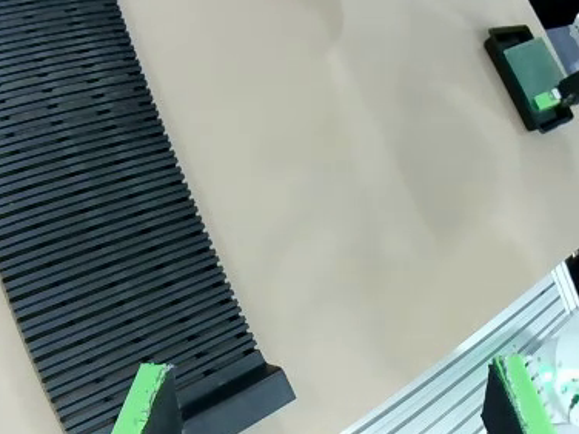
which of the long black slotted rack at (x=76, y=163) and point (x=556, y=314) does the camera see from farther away It would be point (x=556, y=314).
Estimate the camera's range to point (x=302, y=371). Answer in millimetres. It's roughly 515 mm from the lens.
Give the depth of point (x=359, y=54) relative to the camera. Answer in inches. Roughly 26.8 in from the viewpoint.
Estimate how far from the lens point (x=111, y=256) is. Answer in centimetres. Approximately 43.3 cm.
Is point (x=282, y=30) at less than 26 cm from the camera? no
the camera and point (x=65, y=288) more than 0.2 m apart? yes
